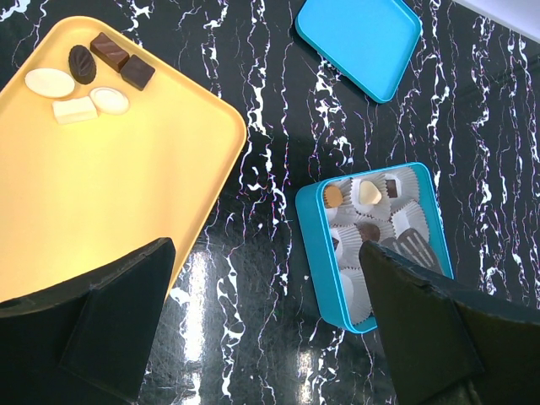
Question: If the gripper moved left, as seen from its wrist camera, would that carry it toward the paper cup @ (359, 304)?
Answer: no

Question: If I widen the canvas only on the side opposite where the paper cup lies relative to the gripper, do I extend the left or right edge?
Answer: left

